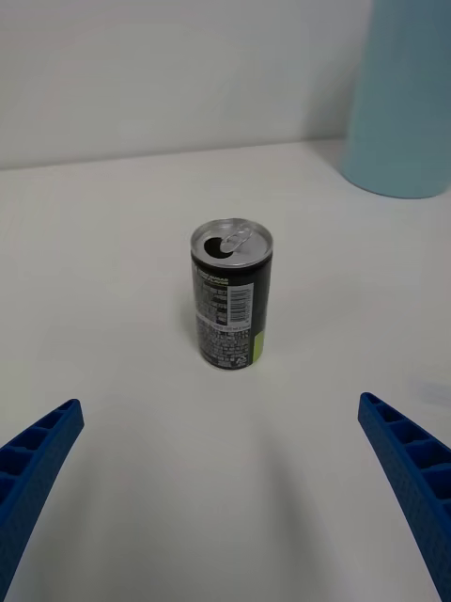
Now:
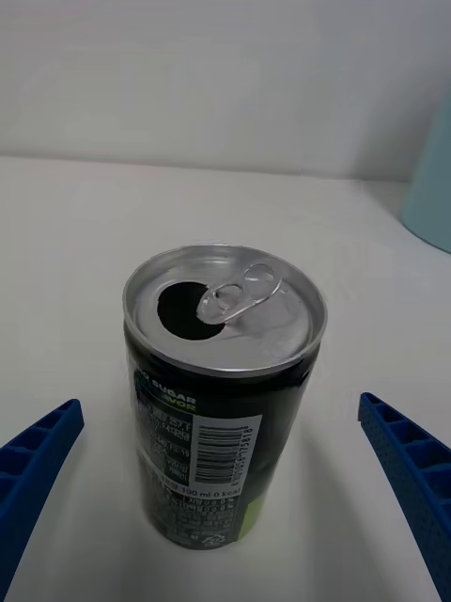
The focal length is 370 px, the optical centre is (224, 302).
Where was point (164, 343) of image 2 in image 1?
[212, 260]
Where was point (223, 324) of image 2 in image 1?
[232, 252]
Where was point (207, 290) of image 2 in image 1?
[222, 239]
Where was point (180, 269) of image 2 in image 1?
[208, 232]
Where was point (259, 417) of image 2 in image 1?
[252, 284]
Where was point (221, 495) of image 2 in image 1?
[242, 328]
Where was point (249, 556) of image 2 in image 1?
[259, 367]
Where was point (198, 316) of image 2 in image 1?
[221, 250]
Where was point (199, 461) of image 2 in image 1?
[231, 309]
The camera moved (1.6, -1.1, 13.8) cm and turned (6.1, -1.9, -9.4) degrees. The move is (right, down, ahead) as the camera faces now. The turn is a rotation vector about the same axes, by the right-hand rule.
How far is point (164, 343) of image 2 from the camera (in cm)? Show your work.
In image 1: (212, 260)
Lens distortion: small
With the camera's turn undone = (212, 260) rotated by (-6.1, 1.9, 9.4) degrees = (228, 299)
Shift in x = 228 - 164 = 64 px
Pixels from centre = 228 - 224 = 4 px
Depth = (focal length * move right - pixels from centre * move ahead) / shift = (370 * 1.6 - 4 * 13.8) / 64 = (592 - 55.2) / 64 = 536.8 / 64 = 8.4 cm
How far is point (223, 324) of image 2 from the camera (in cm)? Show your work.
In image 1: (232, 252)
Lens distortion: small
With the camera's turn undone = (232, 252) rotated by (-6.1, 1.9, 9.4) degrees = (249, 294)
Shift in y = 294 - 324 = -30 px
Pixels from centre = 294 - 302 = -8 px
Depth = (focal length * move down - pixels from centre * move ahead) / shift = (370 * (-1.1) - (-8) * 13.8) / (-30) = (-407 - (-110.4)) / (-30) = -296.6 / (-30) = 9.9 cm
